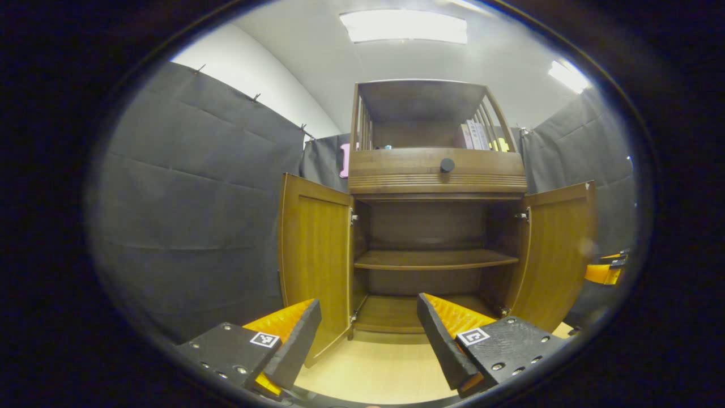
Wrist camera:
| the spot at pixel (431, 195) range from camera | 39.7 centimetres |
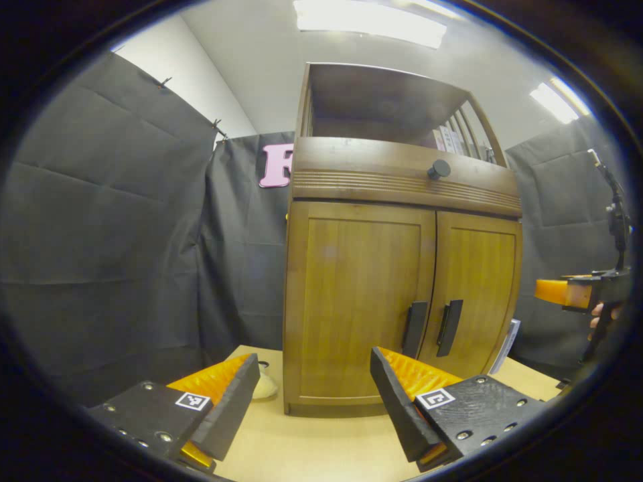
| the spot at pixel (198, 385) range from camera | 6.9 centimetres |
